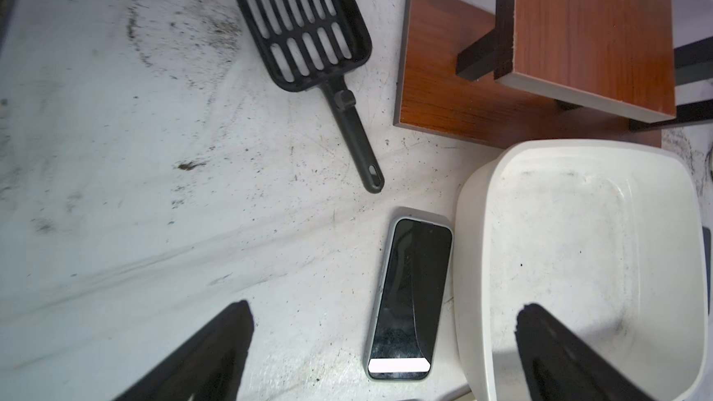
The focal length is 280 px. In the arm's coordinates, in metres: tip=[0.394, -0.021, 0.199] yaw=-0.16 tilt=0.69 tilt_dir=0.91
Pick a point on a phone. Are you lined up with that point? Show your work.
Phone: at (403, 331)
Where the gripper would land if lowered straight down: (318, 243)
Gap right in the picture ~ 0.088 m
Gap up in the picture ~ -0.088 m
Picture right, in the arm's axes = (cos(yaw), sin(yaw)) = (cos(-0.16), sin(-0.16)) = (0.987, -0.159)
Picture up, in the arm's axes = (-sin(yaw), cos(yaw)) = (0.159, 0.987)
Move = gap right * picture right + gap up * picture up = 0.088 * (0.987, -0.159) + (-0.088) * (0.159, 0.987) = (0.073, -0.101) m
Target = tip + move = (0.394, -0.021) + (0.073, -0.101) = (0.467, -0.122) m
Length of the move = sqrt(0.073**2 + (-0.101)**2) = 0.125 m
Lined up (within 0.02 m)? 0.125 >= 0.02, so no
